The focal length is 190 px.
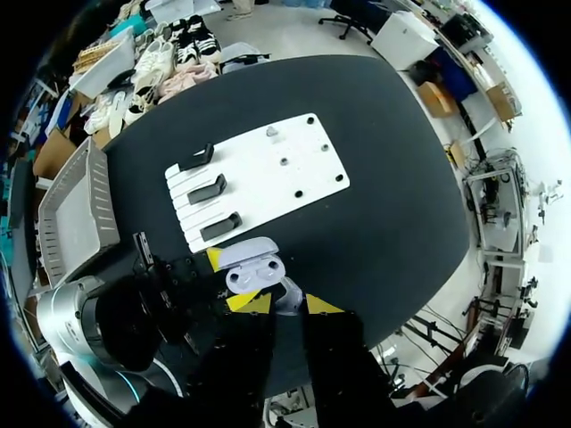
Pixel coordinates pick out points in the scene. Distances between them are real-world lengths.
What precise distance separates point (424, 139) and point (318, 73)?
0.321m

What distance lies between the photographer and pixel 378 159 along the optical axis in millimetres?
343

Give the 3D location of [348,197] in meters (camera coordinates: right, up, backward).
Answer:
(0.107, 0.048, -0.330)

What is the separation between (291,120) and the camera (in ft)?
1.012

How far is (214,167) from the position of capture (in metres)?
0.287

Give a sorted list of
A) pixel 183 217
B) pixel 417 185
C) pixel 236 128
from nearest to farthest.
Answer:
pixel 183 217 → pixel 236 128 → pixel 417 185

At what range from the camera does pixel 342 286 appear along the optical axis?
1.068ft

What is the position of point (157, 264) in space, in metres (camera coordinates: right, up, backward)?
(-0.119, -0.036, -0.136)

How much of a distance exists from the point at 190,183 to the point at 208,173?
35 mm

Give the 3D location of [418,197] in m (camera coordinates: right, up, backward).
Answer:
(0.299, 0.061, -0.358)

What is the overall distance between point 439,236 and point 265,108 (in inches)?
19.82

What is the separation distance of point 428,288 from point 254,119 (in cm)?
55.5

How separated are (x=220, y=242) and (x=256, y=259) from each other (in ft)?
0.559

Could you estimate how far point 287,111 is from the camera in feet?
1.040

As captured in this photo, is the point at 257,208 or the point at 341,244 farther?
the point at 341,244

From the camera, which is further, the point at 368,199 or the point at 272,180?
the point at 368,199

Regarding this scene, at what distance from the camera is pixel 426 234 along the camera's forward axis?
1.186 feet

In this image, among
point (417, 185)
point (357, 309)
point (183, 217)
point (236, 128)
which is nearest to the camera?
point (183, 217)

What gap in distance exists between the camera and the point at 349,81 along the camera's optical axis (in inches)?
13.47

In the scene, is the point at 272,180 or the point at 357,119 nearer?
the point at 272,180

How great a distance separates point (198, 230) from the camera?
0.282 m

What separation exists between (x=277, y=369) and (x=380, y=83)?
2.411ft

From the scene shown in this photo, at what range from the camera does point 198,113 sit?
0.958 feet
